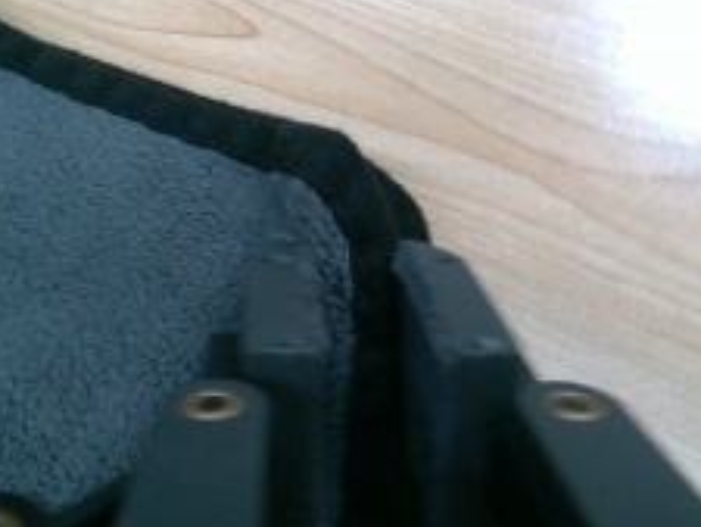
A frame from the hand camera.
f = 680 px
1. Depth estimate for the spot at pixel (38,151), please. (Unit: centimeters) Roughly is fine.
12 centimeters
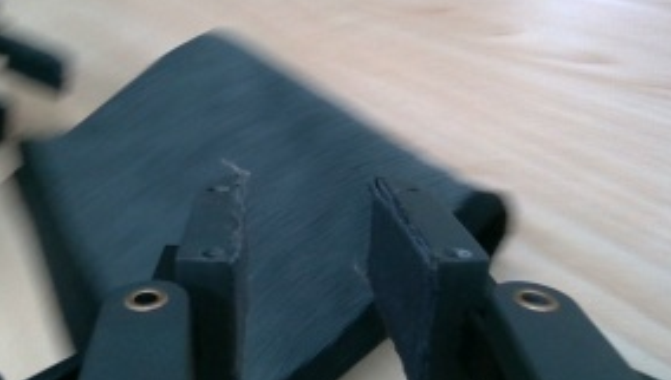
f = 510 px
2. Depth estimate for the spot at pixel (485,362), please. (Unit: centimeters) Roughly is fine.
7 centimeters
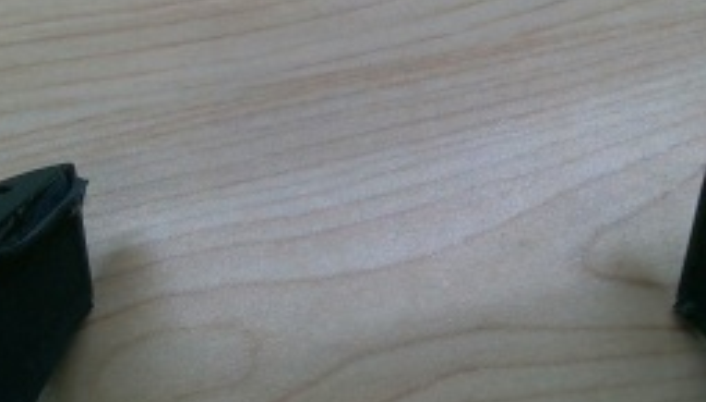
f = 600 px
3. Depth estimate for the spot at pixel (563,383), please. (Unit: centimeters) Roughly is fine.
9 centimeters
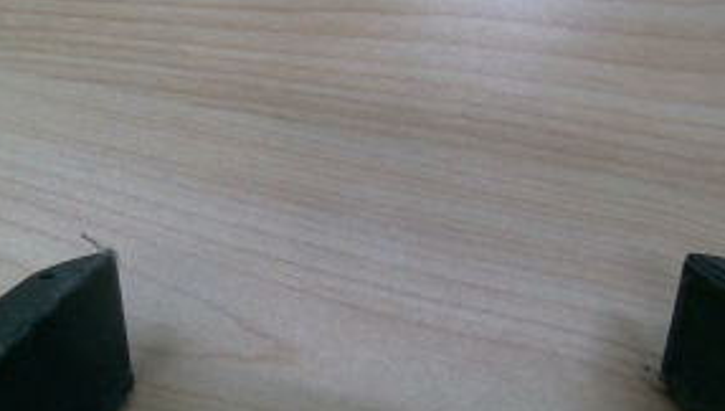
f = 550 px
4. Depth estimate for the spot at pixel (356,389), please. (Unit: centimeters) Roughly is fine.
10 centimeters
